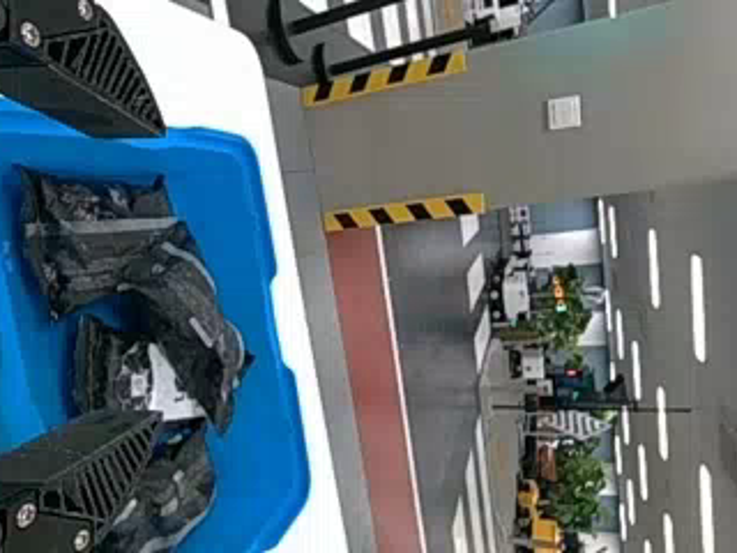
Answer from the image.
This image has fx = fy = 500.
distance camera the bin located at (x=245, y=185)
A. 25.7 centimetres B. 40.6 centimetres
B
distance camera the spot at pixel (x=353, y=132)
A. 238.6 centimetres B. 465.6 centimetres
A
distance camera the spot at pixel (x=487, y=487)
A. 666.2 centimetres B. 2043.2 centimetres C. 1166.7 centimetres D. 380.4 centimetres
A
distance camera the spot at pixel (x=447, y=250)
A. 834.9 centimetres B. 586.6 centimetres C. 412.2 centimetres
B
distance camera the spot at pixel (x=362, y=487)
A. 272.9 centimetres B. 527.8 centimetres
A
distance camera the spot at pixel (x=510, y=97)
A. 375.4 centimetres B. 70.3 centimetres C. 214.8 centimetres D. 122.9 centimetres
C
